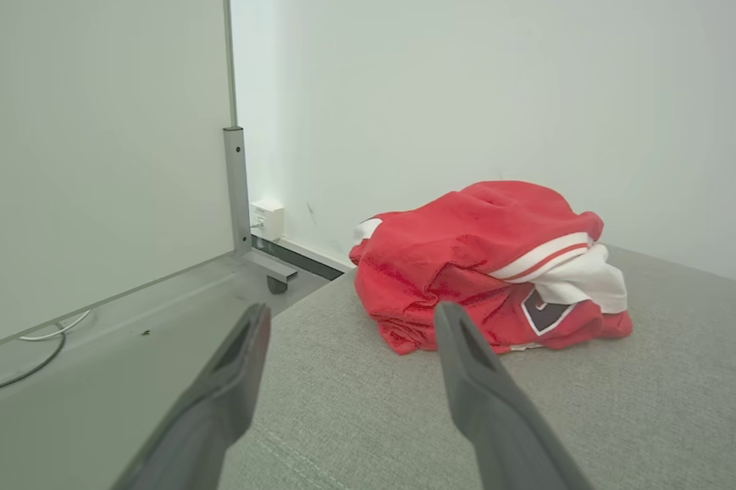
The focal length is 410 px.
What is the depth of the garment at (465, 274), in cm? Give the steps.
Real span ≈ 18.3 cm
Endpoints: (358, 292), (606, 251)
Apparent span = sqrt((606 - 358)^2 + (292 - 251)^2) = 251 px
Depth = focal length * real span / apparent span = 410 * 18.3 / 251 = 29.9 cm
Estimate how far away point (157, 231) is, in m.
0.87
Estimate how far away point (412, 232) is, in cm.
31.2
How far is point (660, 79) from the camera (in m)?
0.57
